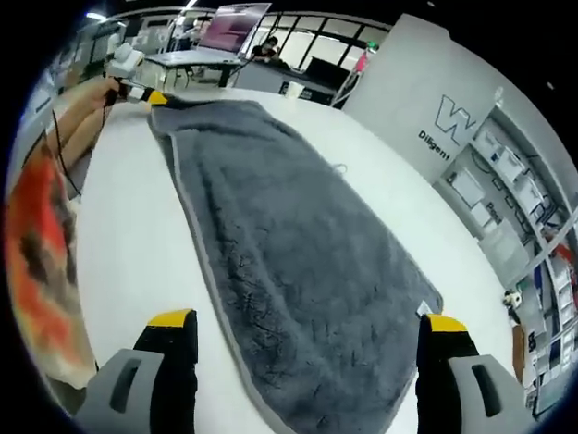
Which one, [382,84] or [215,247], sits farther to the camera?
[382,84]

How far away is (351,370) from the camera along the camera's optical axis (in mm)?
146

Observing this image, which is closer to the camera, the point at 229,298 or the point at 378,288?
the point at 229,298

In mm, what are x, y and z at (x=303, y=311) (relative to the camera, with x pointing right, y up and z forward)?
(14, -96, 182)

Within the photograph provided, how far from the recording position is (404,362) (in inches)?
6.36

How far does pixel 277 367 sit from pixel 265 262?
11.1 cm

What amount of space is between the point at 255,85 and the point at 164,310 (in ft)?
8.949

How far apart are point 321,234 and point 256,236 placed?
90mm

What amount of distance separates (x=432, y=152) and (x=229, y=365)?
2.803 meters

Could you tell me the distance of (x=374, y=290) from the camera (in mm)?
228

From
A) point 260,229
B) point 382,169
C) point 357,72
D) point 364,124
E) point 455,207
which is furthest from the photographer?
point 364,124

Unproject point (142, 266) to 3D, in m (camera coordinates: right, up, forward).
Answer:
(-0.147, -0.047, 0.150)

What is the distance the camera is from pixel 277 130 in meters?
0.451

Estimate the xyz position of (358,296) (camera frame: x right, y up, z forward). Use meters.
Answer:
(0.084, -0.097, 0.214)

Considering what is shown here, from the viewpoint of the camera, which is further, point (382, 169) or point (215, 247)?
point (382, 169)

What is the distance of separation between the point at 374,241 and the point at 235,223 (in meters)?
0.217

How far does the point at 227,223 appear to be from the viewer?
8.72 inches

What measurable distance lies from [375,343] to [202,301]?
7.54 inches

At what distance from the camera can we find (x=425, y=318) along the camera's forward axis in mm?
81

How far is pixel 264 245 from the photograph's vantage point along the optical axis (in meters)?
0.220

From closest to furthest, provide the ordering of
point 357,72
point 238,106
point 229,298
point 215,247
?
point 229,298
point 215,247
point 238,106
point 357,72

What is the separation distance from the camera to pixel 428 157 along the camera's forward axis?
200.0cm

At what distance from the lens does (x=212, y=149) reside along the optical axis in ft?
1.008
